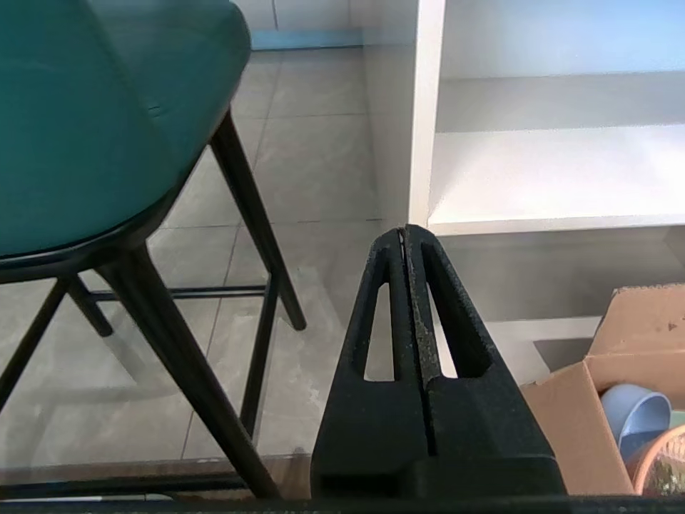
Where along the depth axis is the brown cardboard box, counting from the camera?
Approximately 54.4 cm

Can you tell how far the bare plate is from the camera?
The camera can't see the bare plate from here.

